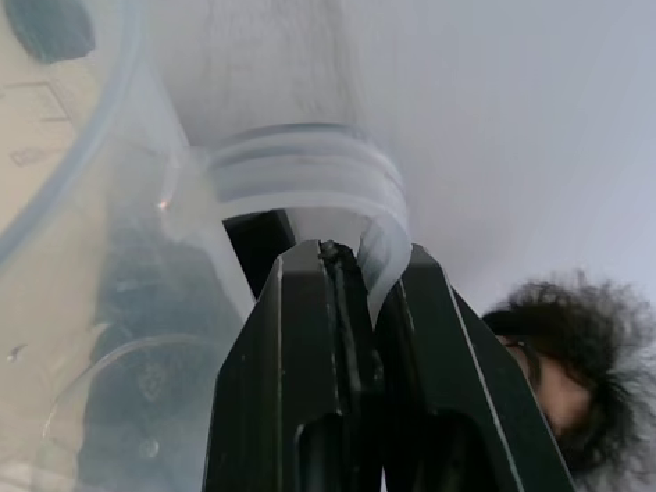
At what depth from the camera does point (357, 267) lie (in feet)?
0.25

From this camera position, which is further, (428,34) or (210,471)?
(428,34)

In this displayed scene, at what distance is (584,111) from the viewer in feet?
2.80

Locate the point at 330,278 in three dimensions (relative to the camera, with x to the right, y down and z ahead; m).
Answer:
(0.000, 0.004, 0.072)

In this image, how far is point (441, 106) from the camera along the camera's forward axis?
2.787ft

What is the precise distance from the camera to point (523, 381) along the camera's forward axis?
64 millimetres

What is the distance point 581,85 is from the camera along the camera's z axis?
840mm

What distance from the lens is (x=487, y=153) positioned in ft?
2.88

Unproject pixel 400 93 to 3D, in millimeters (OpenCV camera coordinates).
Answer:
(109, -228, 841)

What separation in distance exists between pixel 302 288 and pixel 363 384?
0.048ft

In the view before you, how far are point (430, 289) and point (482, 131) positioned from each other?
84.4cm

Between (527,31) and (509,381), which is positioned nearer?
(509,381)

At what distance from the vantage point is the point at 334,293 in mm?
71

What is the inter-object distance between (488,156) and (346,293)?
2.811 feet

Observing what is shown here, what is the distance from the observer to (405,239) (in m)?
0.07

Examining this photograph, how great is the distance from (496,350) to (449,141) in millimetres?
839

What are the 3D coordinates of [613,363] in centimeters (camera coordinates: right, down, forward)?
(60.9, 25.1, 118.1)

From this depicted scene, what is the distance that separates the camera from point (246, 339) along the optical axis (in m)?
0.06
